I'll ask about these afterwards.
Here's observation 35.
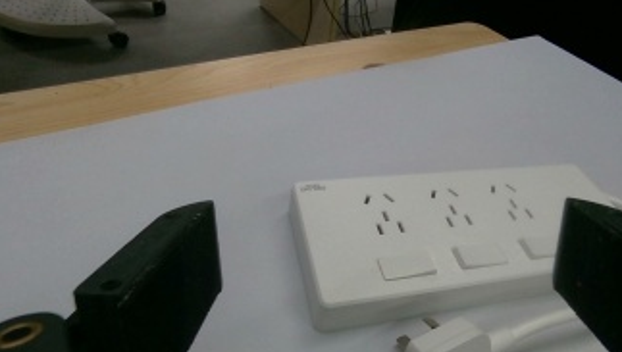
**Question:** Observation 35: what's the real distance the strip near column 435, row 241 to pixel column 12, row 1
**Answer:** 74 inches

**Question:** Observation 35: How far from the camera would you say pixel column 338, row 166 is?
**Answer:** 12 inches

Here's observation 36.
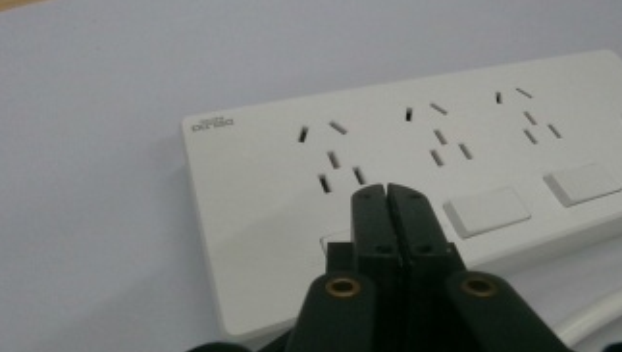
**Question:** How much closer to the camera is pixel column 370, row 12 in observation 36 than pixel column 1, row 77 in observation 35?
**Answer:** 46 inches

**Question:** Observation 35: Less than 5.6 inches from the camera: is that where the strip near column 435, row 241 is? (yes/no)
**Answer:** no

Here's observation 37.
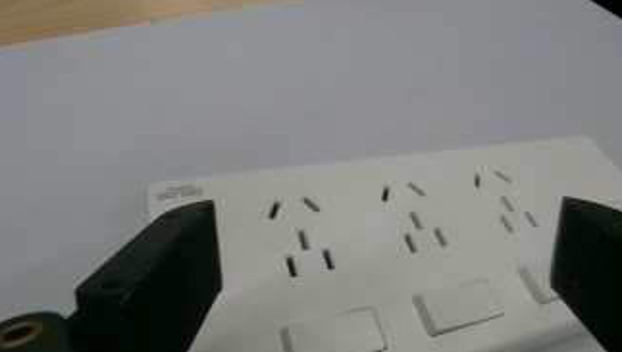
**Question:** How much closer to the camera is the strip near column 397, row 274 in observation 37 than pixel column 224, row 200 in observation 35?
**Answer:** 5 inches

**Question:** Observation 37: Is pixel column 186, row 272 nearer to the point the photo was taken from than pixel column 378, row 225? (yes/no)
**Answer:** yes

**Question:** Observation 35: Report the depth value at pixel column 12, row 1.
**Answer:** 62 inches

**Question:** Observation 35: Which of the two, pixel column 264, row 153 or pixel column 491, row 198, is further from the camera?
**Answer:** pixel column 264, row 153

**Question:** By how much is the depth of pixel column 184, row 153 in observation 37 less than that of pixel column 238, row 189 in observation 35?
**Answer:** 3 inches

